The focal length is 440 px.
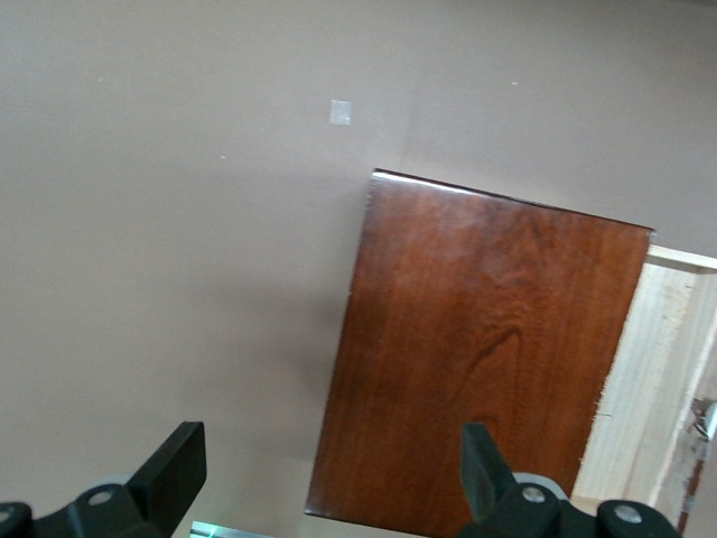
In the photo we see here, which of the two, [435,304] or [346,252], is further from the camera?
[346,252]

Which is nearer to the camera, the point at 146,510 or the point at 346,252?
the point at 146,510

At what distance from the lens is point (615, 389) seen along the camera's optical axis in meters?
0.505

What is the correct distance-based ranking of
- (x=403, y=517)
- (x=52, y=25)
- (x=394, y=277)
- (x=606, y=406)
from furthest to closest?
1. (x=52, y=25)
2. (x=606, y=406)
3. (x=403, y=517)
4. (x=394, y=277)

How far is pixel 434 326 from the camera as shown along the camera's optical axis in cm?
39.7

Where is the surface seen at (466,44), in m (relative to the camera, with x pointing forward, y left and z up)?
(0.553, -0.134, 0.295)

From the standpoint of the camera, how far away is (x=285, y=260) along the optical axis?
1.970 ft

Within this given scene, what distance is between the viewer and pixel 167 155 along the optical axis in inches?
22.72

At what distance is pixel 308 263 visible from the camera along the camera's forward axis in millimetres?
601

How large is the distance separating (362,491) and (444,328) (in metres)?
0.182

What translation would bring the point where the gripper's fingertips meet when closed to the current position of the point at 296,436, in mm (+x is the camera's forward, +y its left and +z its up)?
(478, 87, -179)

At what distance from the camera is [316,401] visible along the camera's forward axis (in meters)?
0.633

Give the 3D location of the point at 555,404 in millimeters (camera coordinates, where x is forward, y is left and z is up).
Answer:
(410, -183, -124)

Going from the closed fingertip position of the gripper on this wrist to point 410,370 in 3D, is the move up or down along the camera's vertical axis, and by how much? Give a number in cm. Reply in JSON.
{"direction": "down", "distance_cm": 2.8}

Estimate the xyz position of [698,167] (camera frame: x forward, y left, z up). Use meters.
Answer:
(0.580, -0.454, 0.143)

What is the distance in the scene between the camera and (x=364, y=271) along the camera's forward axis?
1.276ft

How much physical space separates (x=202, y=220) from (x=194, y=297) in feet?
0.359

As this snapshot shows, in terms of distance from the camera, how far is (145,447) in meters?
0.647

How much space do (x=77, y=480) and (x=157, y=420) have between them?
0.162 m

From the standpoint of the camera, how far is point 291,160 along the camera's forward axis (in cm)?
57.9

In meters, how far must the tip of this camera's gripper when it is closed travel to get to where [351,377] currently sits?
0.243

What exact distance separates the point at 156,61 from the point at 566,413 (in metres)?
0.633

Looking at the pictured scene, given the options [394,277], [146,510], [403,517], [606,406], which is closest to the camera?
[146,510]

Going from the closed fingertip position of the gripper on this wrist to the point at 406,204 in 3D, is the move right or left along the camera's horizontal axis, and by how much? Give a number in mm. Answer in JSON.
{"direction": "right", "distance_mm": 49}

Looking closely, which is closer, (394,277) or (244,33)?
(394,277)

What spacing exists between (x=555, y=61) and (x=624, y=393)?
1.389 feet

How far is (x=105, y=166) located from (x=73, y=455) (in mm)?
434
